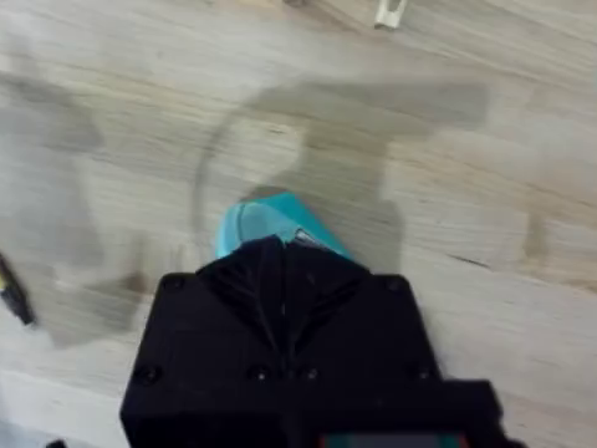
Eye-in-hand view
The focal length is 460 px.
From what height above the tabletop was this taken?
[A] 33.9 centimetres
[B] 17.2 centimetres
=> [A]
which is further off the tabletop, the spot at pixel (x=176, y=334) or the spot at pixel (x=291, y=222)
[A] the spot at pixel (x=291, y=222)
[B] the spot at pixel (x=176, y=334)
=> [B]
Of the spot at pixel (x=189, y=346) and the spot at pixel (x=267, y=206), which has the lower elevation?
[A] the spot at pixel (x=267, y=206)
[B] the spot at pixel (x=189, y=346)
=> [A]
